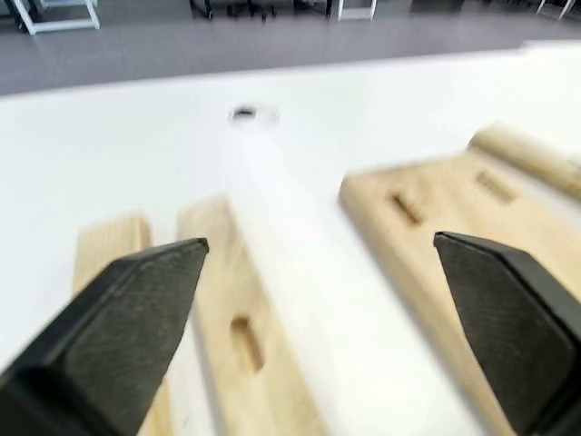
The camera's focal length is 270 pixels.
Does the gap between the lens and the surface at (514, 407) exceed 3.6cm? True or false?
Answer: true
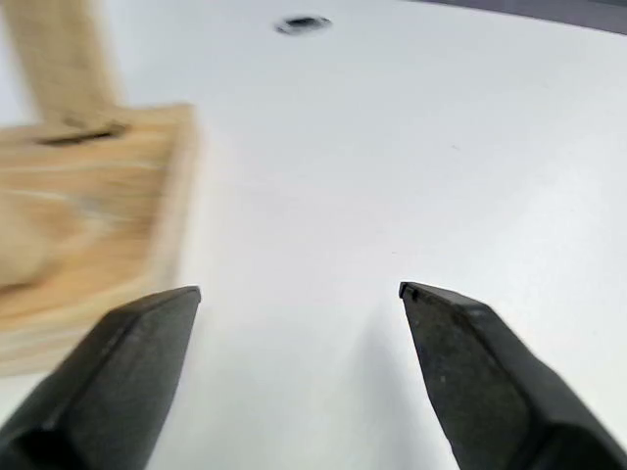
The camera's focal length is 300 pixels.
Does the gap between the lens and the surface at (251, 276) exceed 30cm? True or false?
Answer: false
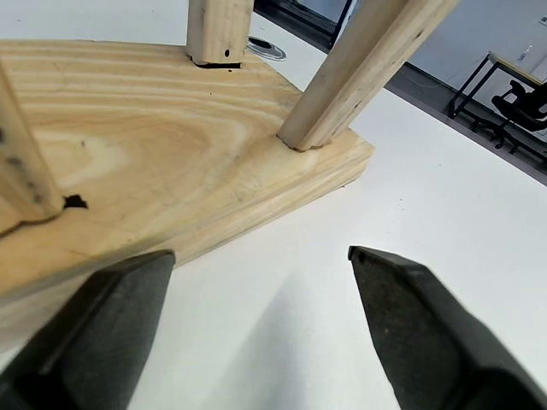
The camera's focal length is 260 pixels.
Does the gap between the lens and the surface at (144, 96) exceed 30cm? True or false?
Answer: false
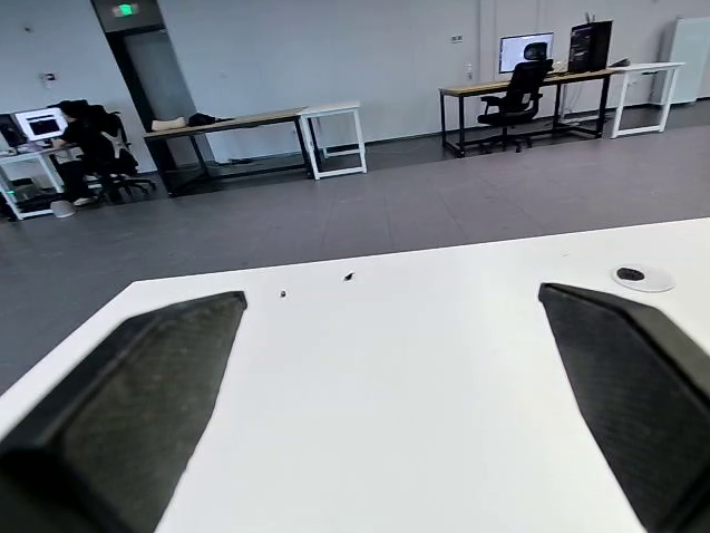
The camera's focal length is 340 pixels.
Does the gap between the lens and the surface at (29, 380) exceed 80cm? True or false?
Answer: false
